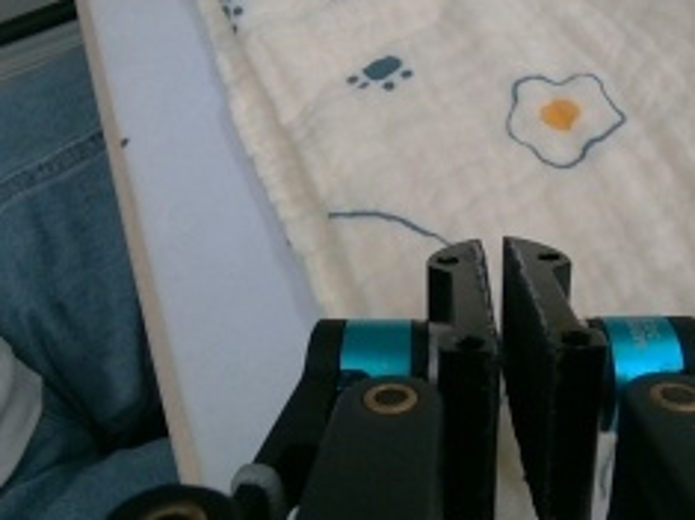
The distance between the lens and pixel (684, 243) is 130 millimetres.
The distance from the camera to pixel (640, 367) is 76 millimetres.
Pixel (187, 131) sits 190 millimetres from the camera.
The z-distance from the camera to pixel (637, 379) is 68 millimetres.
